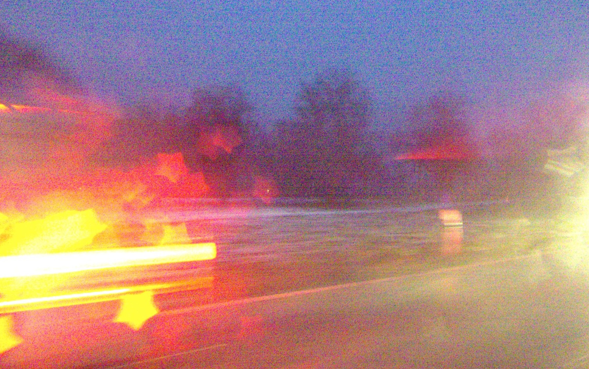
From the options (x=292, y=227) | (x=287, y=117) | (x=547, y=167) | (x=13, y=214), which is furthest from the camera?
(x=547, y=167)

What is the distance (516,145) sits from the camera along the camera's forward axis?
25551mm

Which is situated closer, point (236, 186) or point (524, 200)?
point (236, 186)

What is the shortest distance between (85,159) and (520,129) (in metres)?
29.3

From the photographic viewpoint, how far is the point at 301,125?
74.9ft

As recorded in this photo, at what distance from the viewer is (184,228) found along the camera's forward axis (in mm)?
2232

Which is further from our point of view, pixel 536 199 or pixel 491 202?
pixel 536 199

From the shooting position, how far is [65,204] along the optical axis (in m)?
1.95

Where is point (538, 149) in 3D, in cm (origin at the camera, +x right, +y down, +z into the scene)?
(2976, -409, 4426)

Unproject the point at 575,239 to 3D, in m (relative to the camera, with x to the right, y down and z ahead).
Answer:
(7.77, 1.46, 9.96)

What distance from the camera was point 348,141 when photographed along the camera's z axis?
2351 centimetres

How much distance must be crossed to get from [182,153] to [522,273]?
668 cm

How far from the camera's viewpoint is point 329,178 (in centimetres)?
2723

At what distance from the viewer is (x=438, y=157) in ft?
111

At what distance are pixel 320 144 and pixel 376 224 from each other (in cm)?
1211

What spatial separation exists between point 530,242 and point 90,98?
10.4 m

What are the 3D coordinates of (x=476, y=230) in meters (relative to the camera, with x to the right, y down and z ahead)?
(5.56, 1.34, 11.15)

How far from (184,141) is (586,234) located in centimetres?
1263

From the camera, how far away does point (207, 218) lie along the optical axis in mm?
2320

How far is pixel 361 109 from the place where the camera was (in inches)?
928

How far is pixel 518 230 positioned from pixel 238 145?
11.7 m

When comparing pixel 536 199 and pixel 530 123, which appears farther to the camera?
pixel 536 199

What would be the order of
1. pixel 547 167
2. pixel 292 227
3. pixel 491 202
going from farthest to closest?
pixel 547 167, pixel 491 202, pixel 292 227
